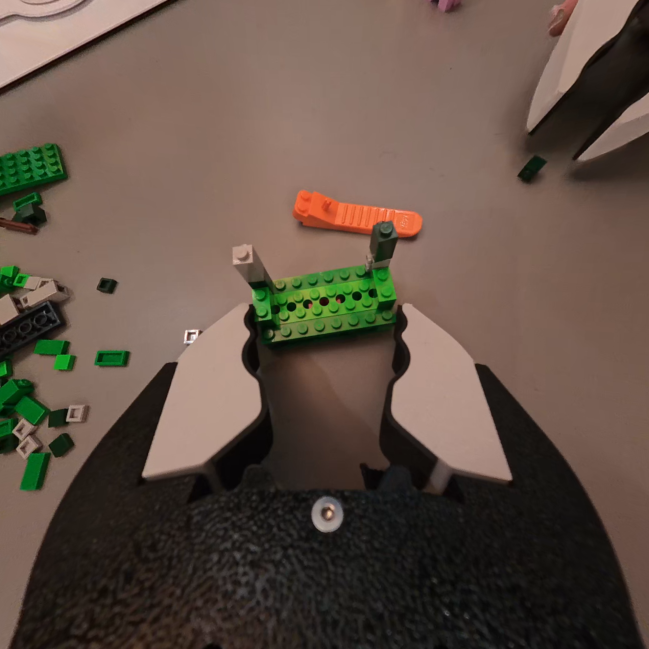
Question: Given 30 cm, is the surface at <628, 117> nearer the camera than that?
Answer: yes

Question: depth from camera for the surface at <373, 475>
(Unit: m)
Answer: 0.124 m

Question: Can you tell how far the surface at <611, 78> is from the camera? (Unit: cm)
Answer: 17.8 cm

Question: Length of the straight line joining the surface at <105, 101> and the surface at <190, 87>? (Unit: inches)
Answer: 2.6 in

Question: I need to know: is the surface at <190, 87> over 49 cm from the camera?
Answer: no

